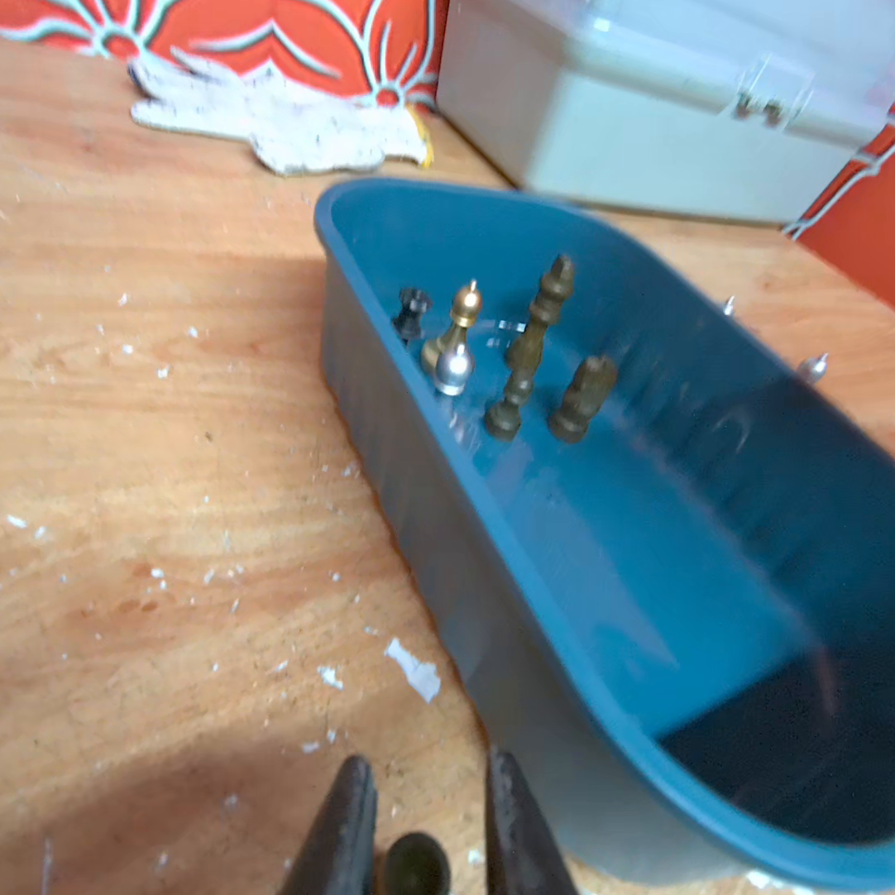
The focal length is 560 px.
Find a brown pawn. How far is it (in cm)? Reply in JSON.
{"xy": [596, 371], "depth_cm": 23.1}
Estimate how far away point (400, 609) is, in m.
0.175
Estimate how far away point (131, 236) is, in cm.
27.2
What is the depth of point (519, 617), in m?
0.114
